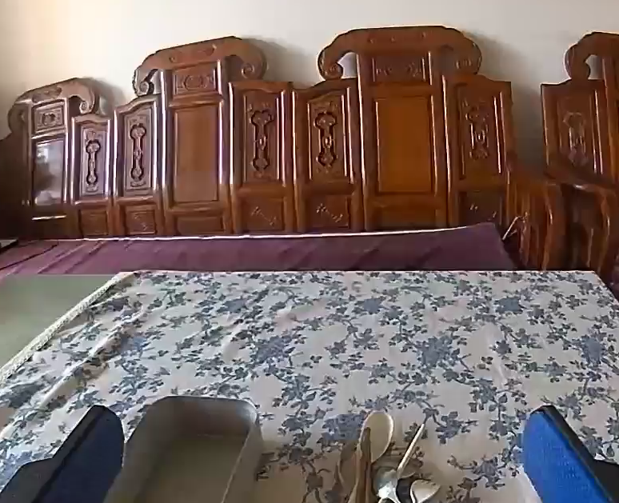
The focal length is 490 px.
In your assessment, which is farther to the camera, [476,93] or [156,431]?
[476,93]

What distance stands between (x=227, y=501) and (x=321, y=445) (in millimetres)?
151

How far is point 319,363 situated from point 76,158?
5.222 feet

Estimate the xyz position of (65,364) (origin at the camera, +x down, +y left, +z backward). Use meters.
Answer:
(0.170, 0.380, -0.683)

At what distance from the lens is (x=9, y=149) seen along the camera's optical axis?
188.3 cm

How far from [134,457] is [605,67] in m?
1.632

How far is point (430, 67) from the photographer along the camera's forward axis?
1451 millimetres

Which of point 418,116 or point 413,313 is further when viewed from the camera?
point 418,116

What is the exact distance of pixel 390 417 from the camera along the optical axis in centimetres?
49.9

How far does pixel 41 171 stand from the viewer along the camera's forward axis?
185.9 centimetres

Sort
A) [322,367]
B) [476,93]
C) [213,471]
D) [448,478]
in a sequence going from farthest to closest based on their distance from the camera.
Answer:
[476,93] → [322,367] → [213,471] → [448,478]

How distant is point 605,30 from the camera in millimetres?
1302

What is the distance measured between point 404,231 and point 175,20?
1.124m

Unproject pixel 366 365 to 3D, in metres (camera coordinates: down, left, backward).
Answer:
(0.149, -0.075, -0.635)

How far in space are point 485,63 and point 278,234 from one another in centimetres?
88.0

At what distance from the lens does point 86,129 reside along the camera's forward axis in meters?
1.780

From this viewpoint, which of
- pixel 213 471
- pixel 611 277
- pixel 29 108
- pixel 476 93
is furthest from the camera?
pixel 29 108

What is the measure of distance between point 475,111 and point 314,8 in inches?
24.94

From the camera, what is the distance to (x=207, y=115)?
5.413 feet

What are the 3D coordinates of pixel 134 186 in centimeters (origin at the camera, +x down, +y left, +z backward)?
(-24.5, 65.0, -174.6)

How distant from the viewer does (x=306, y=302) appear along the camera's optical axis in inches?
32.62

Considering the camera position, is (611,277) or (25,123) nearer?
(611,277)

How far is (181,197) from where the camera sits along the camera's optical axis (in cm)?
170.1
